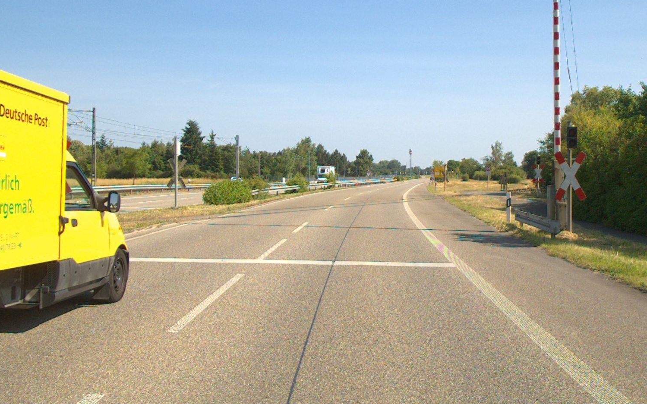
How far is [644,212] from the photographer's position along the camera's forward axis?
22445mm

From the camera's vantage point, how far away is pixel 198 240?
1648 cm

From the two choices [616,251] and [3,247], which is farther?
[616,251]

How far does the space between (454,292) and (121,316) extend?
4.29 m

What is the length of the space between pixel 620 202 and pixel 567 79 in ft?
25.3

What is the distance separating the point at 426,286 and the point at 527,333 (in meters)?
3.11

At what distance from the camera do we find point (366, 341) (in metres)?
6.63

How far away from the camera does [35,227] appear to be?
629 centimetres

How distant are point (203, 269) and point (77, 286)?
432cm

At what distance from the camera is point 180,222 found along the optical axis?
73.9ft

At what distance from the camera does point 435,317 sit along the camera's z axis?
7.67m

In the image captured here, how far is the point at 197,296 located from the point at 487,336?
3.83m

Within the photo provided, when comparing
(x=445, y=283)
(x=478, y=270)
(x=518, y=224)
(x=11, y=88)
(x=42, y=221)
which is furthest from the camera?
(x=518, y=224)

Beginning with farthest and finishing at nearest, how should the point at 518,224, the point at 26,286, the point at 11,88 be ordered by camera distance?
the point at 518,224, the point at 26,286, the point at 11,88

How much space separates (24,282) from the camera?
6.05 metres

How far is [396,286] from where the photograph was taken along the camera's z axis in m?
9.83

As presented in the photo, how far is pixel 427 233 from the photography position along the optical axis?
1875 centimetres

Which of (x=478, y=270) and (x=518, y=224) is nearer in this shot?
(x=478, y=270)

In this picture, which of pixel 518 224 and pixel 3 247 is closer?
pixel 3 247

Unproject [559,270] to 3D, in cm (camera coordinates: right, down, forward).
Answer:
(396, 111, 1155)

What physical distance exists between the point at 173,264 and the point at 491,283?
5.47m

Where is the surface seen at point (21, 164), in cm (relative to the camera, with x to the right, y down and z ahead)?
(-268, -33, 637)

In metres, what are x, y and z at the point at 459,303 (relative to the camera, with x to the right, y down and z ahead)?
(1.69, 1.20, 8.59)
